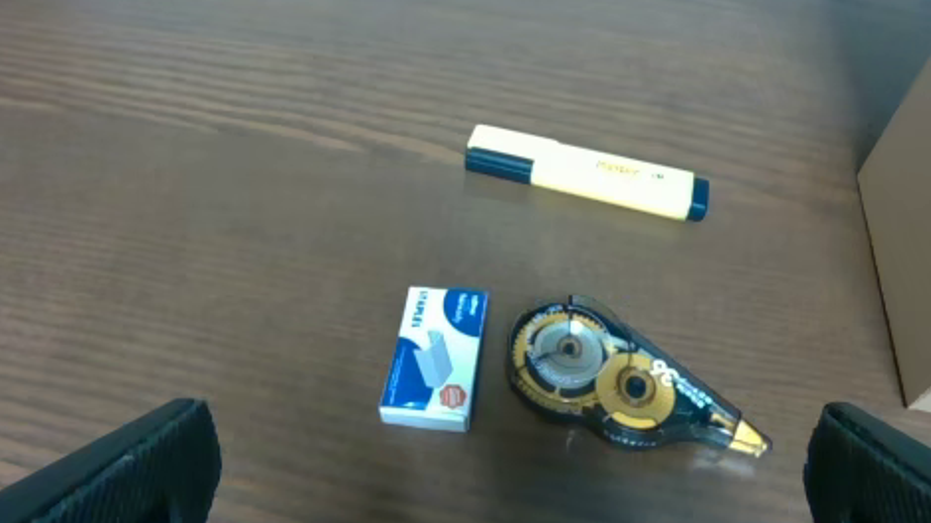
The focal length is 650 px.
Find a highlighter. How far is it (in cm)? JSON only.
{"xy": [517, 157], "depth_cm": 30.8}
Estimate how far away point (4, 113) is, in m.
0.325
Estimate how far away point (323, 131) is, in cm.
33.0
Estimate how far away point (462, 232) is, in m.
0.290
